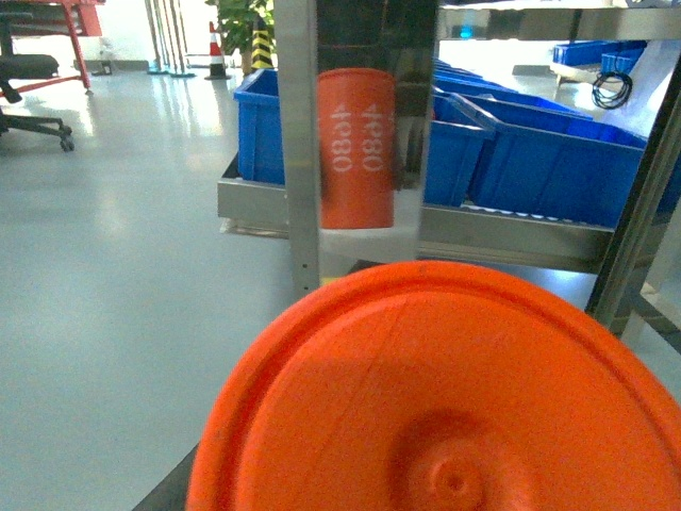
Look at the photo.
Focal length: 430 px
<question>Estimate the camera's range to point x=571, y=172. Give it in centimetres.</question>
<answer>85.3 cm.</answer>
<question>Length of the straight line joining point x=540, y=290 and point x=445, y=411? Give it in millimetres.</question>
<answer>30 mm.</answer>
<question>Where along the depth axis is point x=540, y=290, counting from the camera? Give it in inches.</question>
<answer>3.2 in.</answer>
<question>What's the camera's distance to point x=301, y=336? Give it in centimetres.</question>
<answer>8.2 cm.</answer>
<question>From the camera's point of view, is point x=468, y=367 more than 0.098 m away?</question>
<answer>Nope.</answer>
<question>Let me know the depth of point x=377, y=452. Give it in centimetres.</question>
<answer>7.4 cm.</answer>
